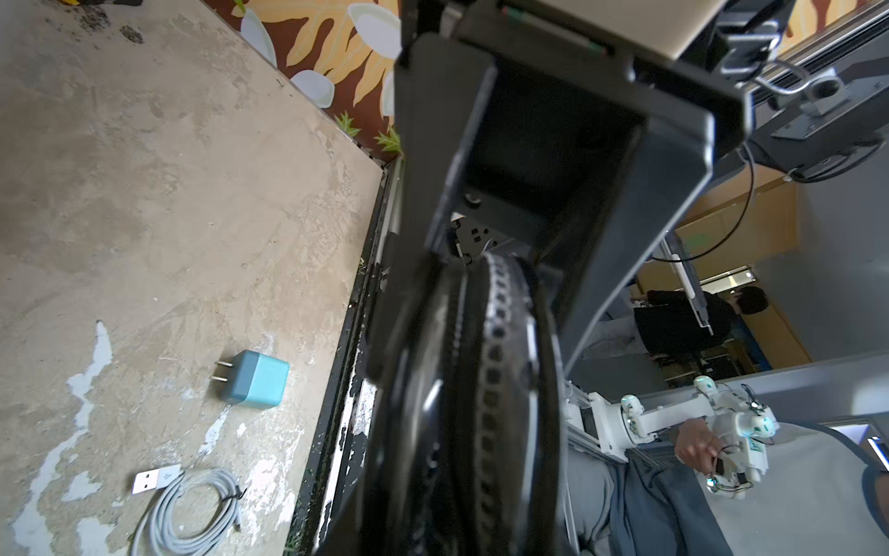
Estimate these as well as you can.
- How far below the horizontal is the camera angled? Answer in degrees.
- Roughly 33 degrees
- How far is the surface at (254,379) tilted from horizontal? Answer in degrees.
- Roughly 3 degrees
